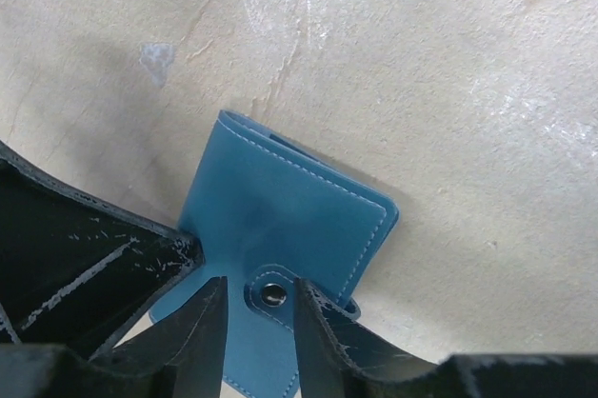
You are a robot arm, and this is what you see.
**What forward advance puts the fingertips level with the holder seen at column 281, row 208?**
2.4 centimeters

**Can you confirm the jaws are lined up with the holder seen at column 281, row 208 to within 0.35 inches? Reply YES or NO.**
NO

